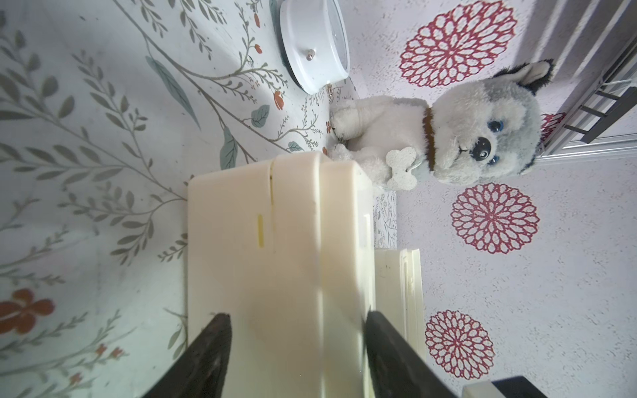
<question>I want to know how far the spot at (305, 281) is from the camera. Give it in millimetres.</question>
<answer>88</answer>
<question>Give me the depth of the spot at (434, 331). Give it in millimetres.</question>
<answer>702</answer>
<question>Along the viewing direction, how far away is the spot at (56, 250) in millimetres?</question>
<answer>88</answer>
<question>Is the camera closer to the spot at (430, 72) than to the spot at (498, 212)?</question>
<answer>Yes</answer>
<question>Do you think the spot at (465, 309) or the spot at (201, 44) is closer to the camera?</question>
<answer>spot at (201, 44)</answer>
